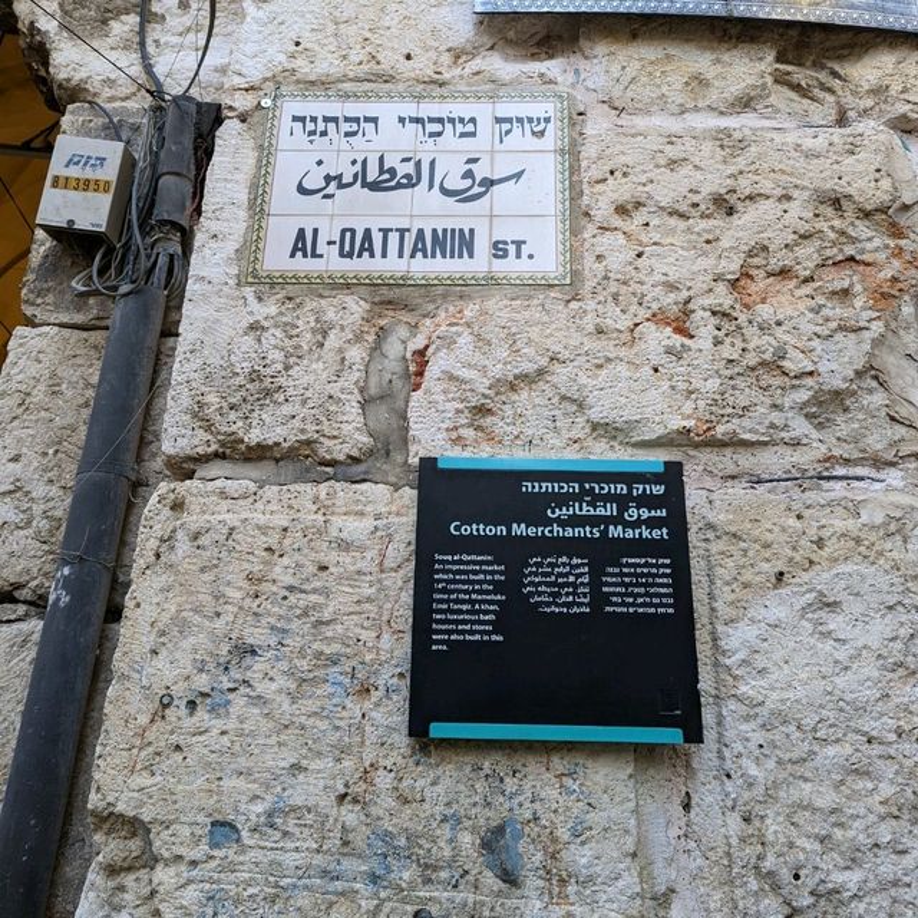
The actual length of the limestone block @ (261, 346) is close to 0.56 meters.
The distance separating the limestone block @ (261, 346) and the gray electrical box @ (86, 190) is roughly 0.47 meters.
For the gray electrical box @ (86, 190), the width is 0.15 meters.
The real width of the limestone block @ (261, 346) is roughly 0.35 meters.
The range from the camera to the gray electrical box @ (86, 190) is 2.17 meters.
